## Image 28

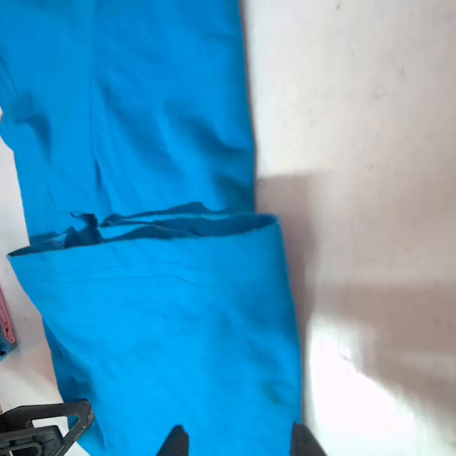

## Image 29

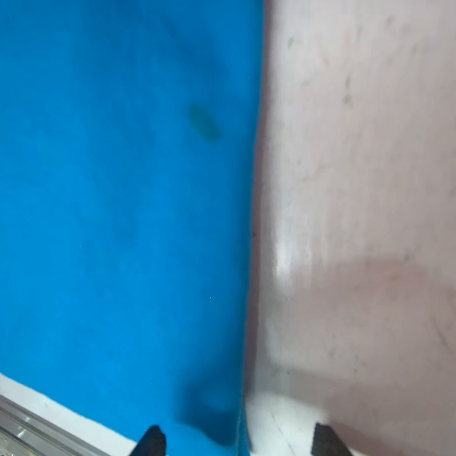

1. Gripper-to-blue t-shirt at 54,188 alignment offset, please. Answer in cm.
5.2 cm left, then 6.7 cm up
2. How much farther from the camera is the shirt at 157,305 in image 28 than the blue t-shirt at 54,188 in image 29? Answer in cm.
5.6 cm
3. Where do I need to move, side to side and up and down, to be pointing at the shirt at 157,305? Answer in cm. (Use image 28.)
3.6 cm left, then 0.7 cm up
